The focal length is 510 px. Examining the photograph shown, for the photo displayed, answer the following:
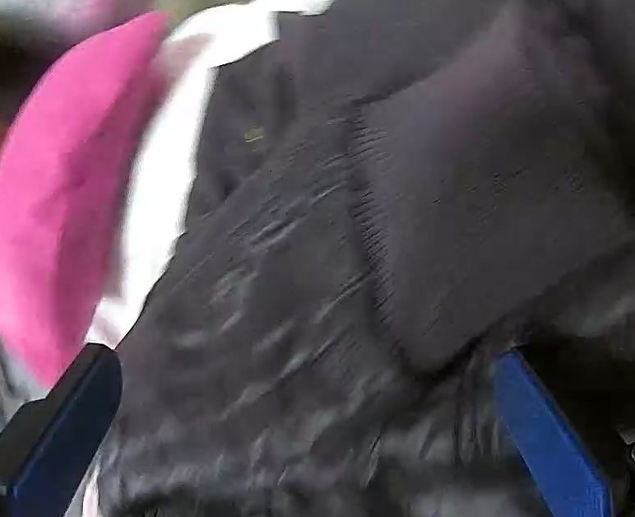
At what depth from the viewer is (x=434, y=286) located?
0.143 metres

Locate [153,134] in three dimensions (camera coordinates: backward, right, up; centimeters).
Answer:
(-46.9, -16.1, 11.9)

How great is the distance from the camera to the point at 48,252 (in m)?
0.440

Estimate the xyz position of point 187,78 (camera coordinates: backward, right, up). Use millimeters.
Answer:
(-457, -126, 172)

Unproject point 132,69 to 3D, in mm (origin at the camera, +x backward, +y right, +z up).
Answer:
(-401, -163, 163)

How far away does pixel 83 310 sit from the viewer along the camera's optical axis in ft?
1.646

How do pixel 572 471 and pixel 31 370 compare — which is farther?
pixel 31 370

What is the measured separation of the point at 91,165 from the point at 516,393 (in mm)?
430

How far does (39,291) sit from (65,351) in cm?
7.6

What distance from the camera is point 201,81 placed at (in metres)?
0.444

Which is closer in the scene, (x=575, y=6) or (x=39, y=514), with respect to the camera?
(x=39, y=514)

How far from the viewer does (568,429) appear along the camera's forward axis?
0.260 feet

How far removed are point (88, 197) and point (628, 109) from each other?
452 mm

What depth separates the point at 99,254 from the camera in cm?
50.1

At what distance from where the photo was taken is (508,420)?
4.10 inches

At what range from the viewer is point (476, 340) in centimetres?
13.5

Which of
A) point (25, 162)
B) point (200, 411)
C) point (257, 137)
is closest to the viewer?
point (200, 411)

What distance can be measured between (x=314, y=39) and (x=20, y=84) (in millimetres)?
773

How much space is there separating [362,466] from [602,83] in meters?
0.144

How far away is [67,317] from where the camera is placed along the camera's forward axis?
1.578 feet

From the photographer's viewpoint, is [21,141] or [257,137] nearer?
[257,137]

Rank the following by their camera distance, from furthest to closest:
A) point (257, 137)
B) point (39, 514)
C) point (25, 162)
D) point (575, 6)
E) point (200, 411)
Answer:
point (25, 162) → point (257, 137) → point (200, 411) → point (575, 6) → point (39, 514)

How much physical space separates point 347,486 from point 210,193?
0.253 meters
